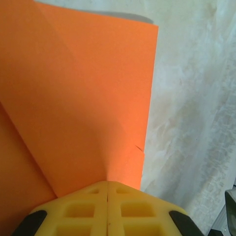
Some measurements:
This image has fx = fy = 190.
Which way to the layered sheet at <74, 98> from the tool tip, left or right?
Left

